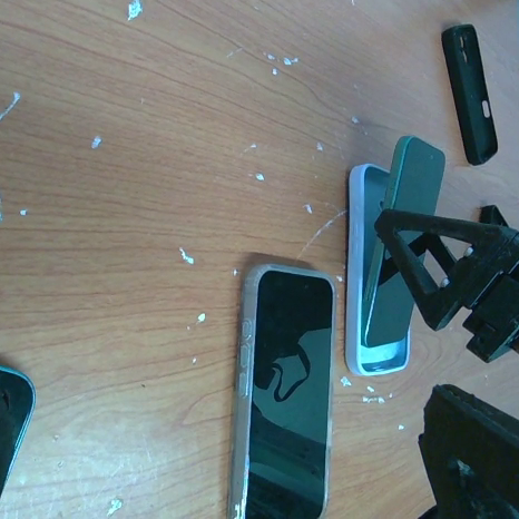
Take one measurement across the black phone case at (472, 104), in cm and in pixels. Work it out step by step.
Actual size: about 15.4 cm
Edges: (456, 25), (485, 162)
Apparent size = sqrt((485 - 456)^2 + (162 - 25)^2) = 140 px
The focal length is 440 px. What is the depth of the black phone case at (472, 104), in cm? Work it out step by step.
Depth = focal length * actual size / apparent size = 440 * 15.4 / 140 = 48.4 cm
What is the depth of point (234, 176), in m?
0.242
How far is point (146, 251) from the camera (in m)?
0.202
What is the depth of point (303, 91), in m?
0.289
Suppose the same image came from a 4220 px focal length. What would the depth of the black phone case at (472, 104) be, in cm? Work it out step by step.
Depth = focal length * actual size / apparent size = 4220 * 15.4 / 140 = 464.2 cm
